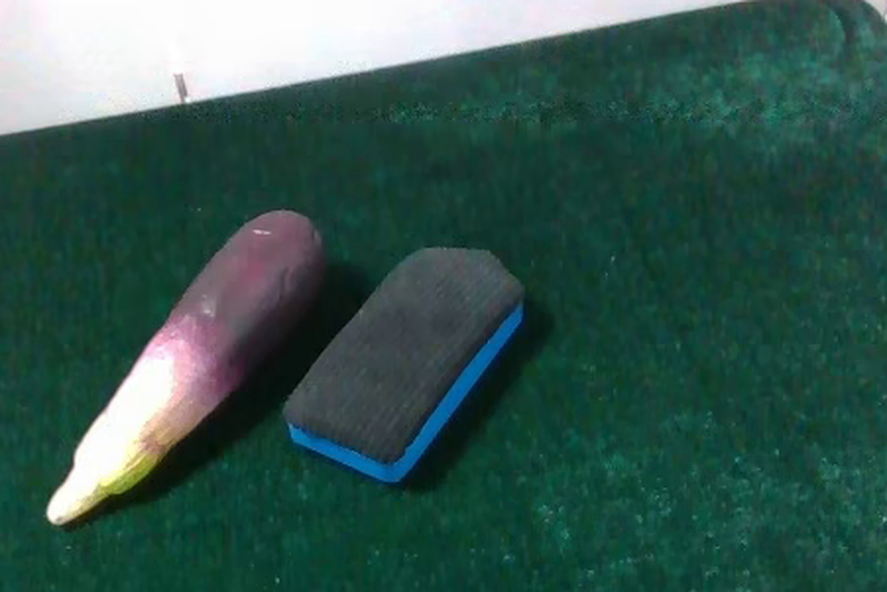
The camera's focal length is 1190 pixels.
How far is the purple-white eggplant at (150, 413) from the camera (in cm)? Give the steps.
Actual span ≈ 16.8 cm
Endpoints: (59, 523), (310, 223)
Apparent span = sqrt((310 - 59)^2 + (523 - 223)^2) = 391 px
Distance = focal length * actual span / apparent span = 1190 * 16.8 / 391 = 51.1 cm
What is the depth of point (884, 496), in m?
0.46
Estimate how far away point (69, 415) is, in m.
0.52
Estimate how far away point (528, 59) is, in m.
0.67
